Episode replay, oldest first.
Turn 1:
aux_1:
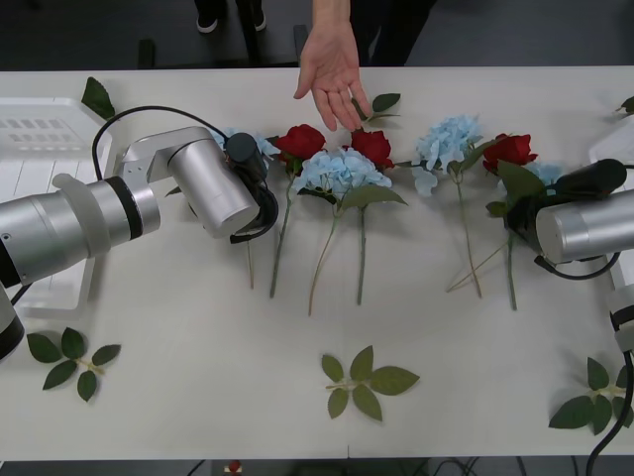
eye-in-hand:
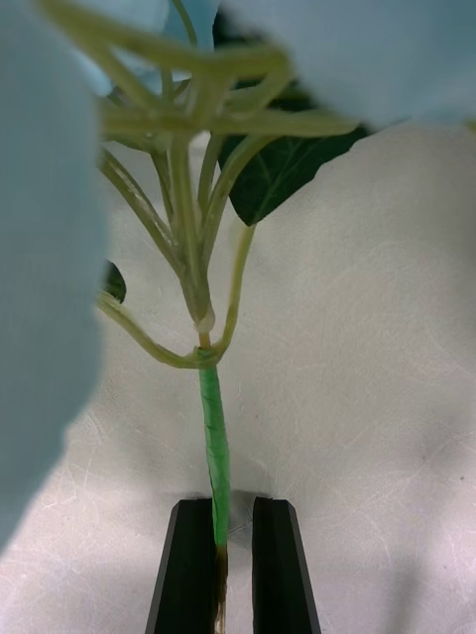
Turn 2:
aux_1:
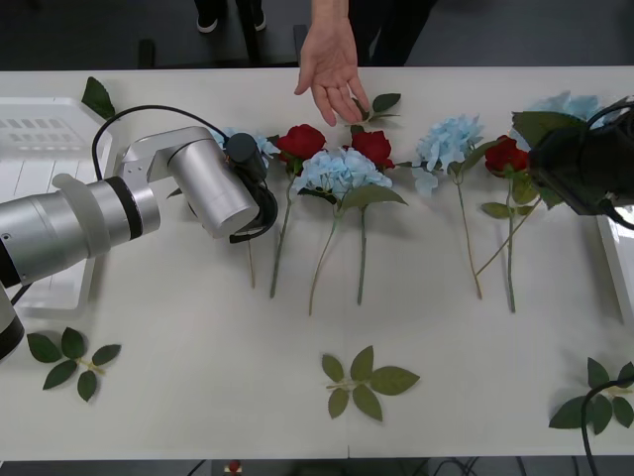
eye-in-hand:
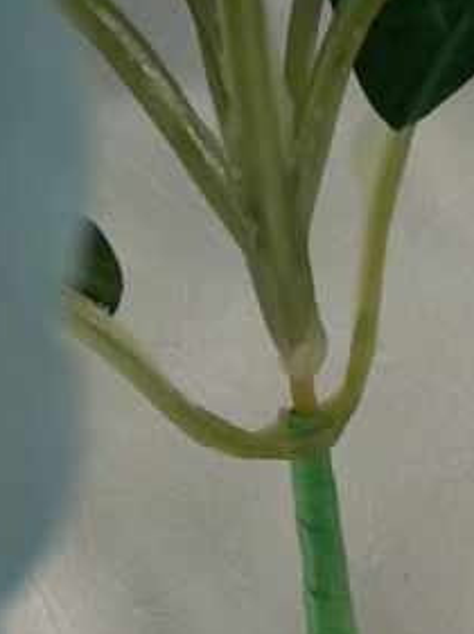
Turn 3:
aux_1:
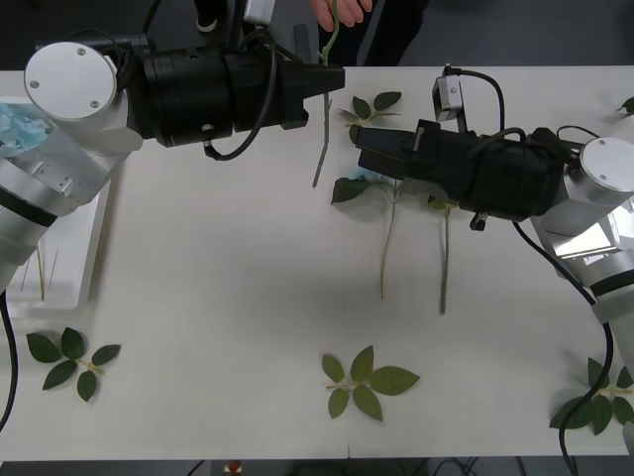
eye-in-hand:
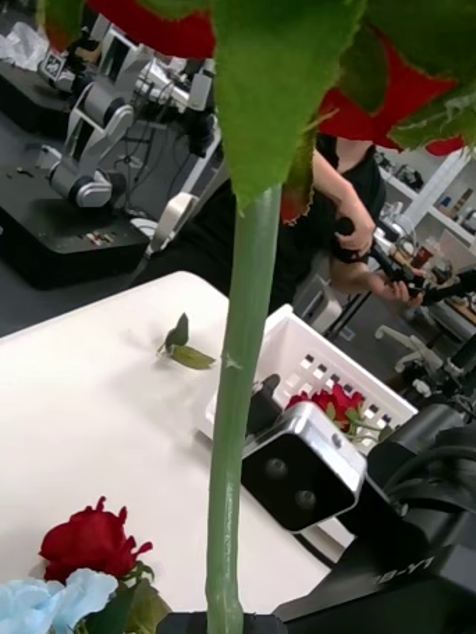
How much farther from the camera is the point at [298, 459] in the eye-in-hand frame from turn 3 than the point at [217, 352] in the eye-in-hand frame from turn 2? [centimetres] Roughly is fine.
11 cm
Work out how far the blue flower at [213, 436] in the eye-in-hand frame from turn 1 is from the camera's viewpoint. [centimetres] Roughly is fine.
~10 cm
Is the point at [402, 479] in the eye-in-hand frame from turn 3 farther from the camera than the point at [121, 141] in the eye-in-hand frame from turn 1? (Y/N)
Y
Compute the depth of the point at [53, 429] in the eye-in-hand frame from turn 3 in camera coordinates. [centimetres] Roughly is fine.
~55 cm
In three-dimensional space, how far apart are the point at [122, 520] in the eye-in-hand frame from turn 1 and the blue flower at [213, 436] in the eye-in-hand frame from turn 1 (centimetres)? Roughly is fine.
~3 cm
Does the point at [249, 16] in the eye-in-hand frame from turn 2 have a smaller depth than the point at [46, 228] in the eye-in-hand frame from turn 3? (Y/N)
Y
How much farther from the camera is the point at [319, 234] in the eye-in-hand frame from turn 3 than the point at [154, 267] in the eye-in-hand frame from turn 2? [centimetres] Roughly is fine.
137 cm
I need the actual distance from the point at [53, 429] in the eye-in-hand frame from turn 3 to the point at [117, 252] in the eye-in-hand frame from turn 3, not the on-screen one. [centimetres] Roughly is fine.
~190 cm
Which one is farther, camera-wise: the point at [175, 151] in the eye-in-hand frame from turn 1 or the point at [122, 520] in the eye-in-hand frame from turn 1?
The point at [122, 520] in the eye-in-hand frame from turn 1
